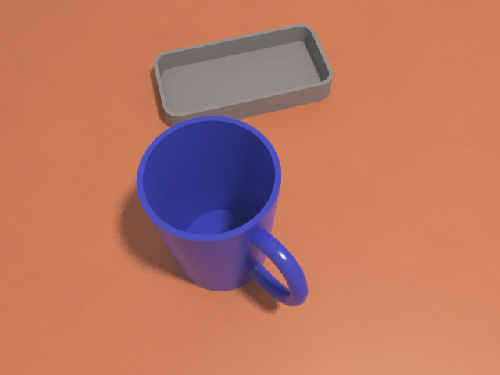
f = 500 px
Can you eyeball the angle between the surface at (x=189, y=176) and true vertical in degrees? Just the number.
4
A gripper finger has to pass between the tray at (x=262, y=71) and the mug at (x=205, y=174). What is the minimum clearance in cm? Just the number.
6.9
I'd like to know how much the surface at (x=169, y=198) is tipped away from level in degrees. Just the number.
86
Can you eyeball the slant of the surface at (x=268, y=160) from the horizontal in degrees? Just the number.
86
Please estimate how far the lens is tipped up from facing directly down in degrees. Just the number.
29
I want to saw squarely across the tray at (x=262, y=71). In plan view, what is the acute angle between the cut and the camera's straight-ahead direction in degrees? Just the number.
15
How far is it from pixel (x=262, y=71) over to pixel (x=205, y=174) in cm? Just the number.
13.7
